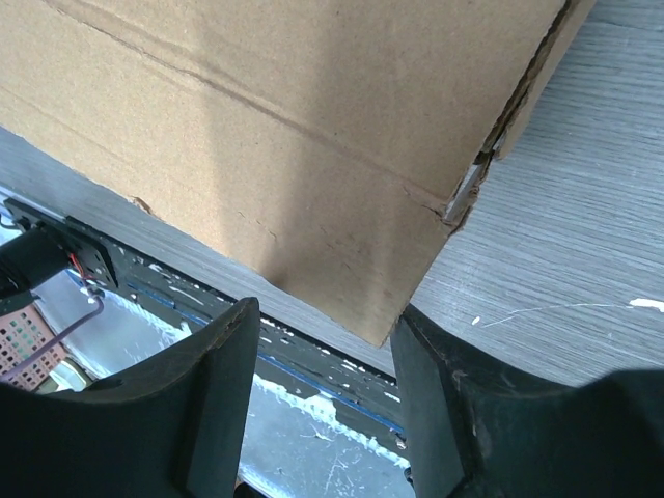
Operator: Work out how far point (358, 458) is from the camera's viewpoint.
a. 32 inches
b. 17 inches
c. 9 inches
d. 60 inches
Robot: b
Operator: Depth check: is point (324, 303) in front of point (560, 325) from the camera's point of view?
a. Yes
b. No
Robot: a
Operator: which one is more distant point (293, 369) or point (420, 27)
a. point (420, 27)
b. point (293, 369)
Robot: b
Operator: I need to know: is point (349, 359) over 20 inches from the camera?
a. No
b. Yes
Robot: a
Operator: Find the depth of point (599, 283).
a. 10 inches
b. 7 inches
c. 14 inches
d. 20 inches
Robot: b
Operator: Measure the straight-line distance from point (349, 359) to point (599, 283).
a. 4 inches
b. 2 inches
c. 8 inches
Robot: c
